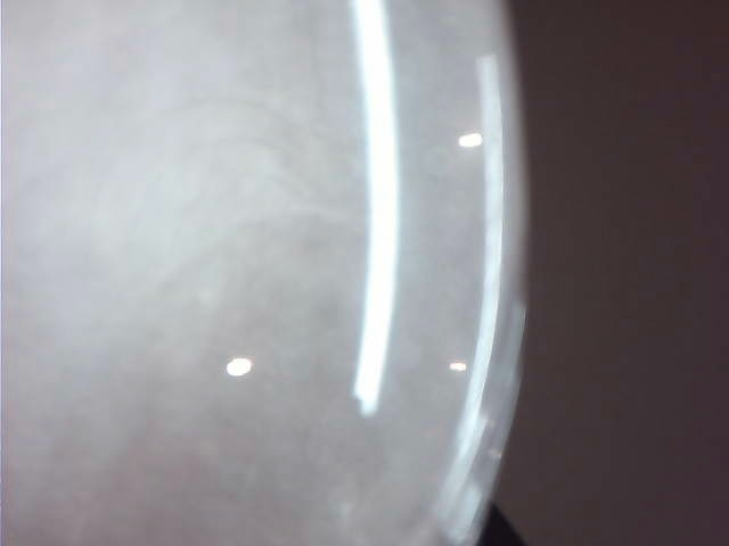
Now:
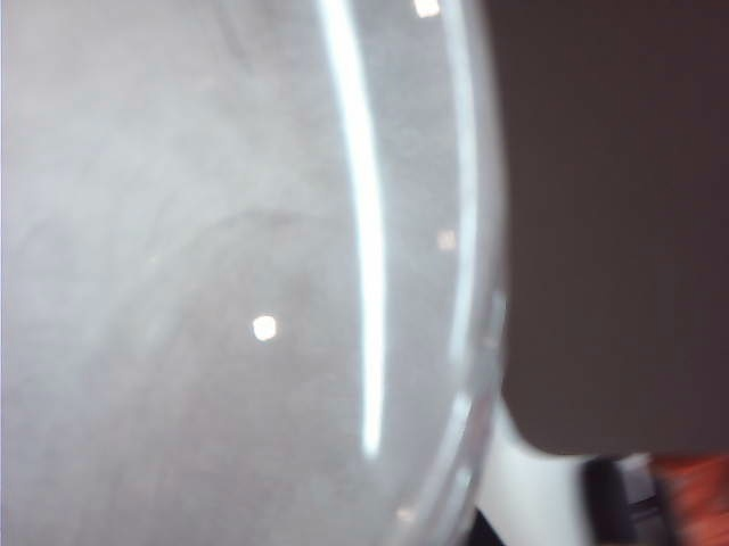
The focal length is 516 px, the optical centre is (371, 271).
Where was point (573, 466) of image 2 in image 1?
out of view
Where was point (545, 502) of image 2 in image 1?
out of view
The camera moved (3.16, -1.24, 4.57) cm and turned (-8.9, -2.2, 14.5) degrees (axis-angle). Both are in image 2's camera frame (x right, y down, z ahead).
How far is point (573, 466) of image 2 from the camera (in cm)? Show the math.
Match in image 1: out of view, so can't triangulate
Depth ~ 73.1 cm
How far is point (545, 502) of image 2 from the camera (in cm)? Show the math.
Match in image 1: out of view, so can't triangulate
Depth ~ 65.6 cm
